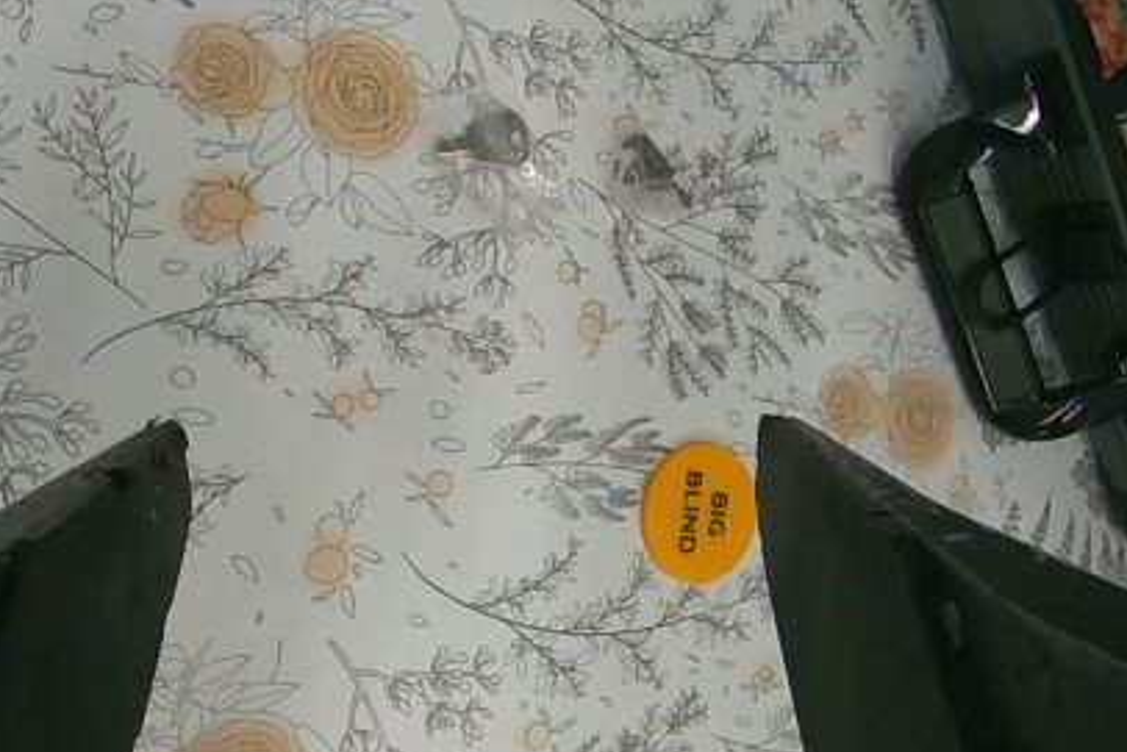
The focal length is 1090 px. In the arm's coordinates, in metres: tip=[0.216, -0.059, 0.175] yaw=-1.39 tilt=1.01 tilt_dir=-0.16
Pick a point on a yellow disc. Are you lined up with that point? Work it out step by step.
Yellow disc: at (698, 514)
Where the gripper would land if it went straight down: (187, 414)
Error right in the image: about 0.176 m
Error up in the image: about -0.039 m
Image right, in the arm's axes = (cos(yaw), sin(yaw)) = (cos(-1.39), sin(-1.39)) = (0.180, -0.984)
Image up, in the arm's axes = (-sin(yaw), cos(yaw)) = (0.984, 0.180)
Move = error right * image right + error up * image up = 0.176 * (0.180, -0.984) + (-0.039) * (0.984, 0.180) = (-0.007, -0.180) m
Target = tip + move = (0.216, -0.059) + (-0.007, -0.180) = (0.209, -0.239) m
Length of the move = sqrt((-0.007)^2 + (-0.180)^2) = 0.180 m
Lined up (within 0.02 m)? 0.180 >= 0.02, so no
